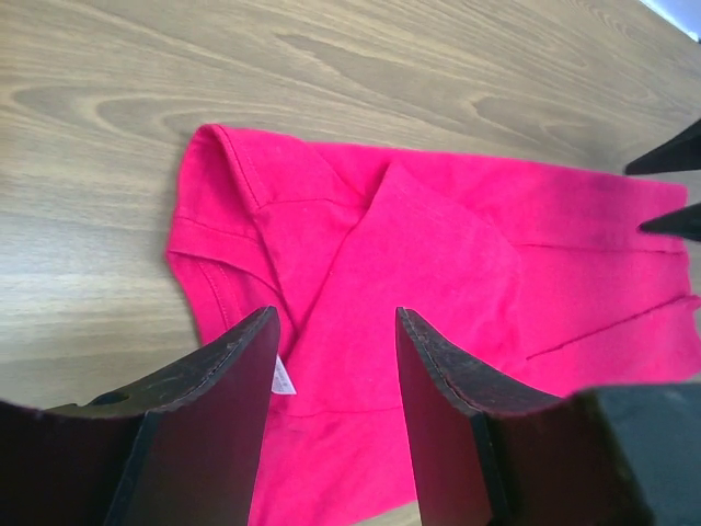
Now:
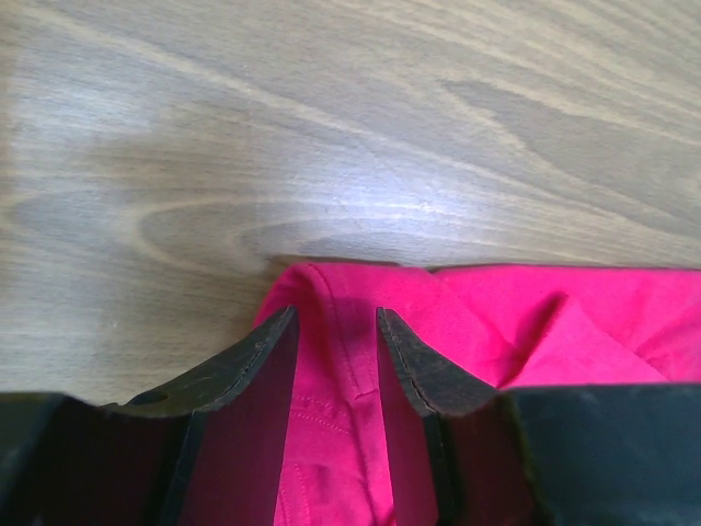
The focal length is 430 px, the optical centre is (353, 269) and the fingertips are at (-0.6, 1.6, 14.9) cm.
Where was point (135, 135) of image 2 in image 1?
[88, 56]
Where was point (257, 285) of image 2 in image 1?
[179, 150]
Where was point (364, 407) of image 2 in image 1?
[263, 217]
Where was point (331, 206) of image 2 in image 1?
[220, 103]
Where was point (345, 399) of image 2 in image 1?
[250, 215]
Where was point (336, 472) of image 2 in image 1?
[254, 276]
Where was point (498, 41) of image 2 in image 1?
[306, 13]
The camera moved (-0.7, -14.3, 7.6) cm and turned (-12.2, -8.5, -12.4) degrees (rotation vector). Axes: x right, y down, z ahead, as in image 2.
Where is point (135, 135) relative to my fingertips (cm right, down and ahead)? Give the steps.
In image 1: (88, 56)
Lens distortion: small
With the camera's turn undone = (88, 56) rotated by (12.2, 8.5, 12.4) degrees = (201, -103)
Parallax in y = -103 - 135 = -238 px
Pixels from centre = -103 - 269 = -372 px
Depth = (focal length * move down - pixels from centre * move ahead) / parallax = (430 * (-14.3) - (-372) * 7.6) / (-238) = (-6149 - (-2827.2)) / (-238) = -3321.8 / (-238) = 14.0 cm
Right of the camera = (x - centre x) * depth / focal length = (135 - 353) * 14.0 / 430 = -7.1 cm
Down from the camera = (y - centre y) * depth / focal length = (135 - 269) * 14.0 / 430 = -4.4 cm
From the fingertips = (right, down, depth) - fingertips = (-7.1, -4.4, 14.0) - (-0.6, 1.6, 14.9) = (-6.5, -6.0, -0.9) cm
Would closing now pinch that exact spot? no
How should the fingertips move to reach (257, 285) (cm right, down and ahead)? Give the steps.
In image 1: (179, 150)
Lens distortion: small
With the camera's turn undone = (179, 150) rotated by (12.2, 8.5, 12.4) degrees = (277, 21)
Parallax in y = 21 - 285 = -264 px
Pixels from centre = 21 - 269 = -248 px
Depth = (focal length * move down - pixels from centre * move ahead) / parallax = (430 * (-14.3) - (-248) * 7.6) / (-264) = (-6149 - (-1884.8)) / (-264) = -4264.2 / (-264) = 16.2 cm
Right of the camera = (x - centre x) * depth / focal length = (257 - 353) * 16.2 / 430 = -3.6 cm
Down from the camera = (y - centre y) * depth / focal length = (285 - 269) * 16.2 / 430 = 0.6 cm
From the fingertips = (right, down, depth) - fingertips = (-3.6, 0.6, 16.2) - (-0.6, 1.6, 14.9) = (-3.0, -1.0, 1.3) cm
Would closing now pinch that exact spot? no
